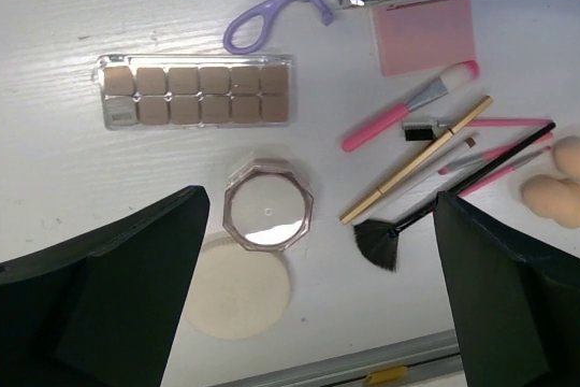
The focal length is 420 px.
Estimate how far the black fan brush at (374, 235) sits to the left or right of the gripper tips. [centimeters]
4 to the right

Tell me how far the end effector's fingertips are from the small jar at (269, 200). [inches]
6

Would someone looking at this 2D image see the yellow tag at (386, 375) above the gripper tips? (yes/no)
no

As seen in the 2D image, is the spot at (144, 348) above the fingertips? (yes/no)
no

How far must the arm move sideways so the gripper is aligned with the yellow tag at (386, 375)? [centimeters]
5 to the right

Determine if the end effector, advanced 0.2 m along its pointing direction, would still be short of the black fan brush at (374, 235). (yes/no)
no

